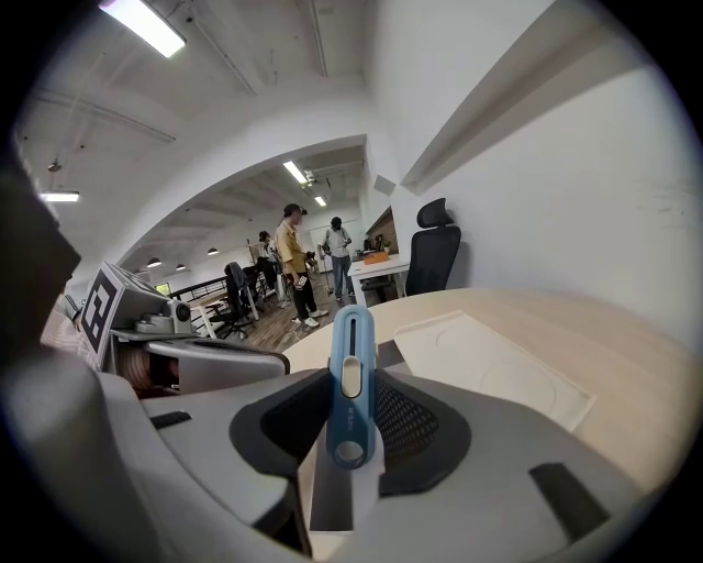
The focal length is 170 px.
- the surface at x=226, y=296 distance from the surface at x=399, y=192: 276 cm
- the surface at x=430, y=231 distance from viewpoint: 115 cm
- the surface at x=304, y=396 to the surface at x=261, y=368 dist: 5 cm
- the surface at x=399, y=192 depth: 155 cm
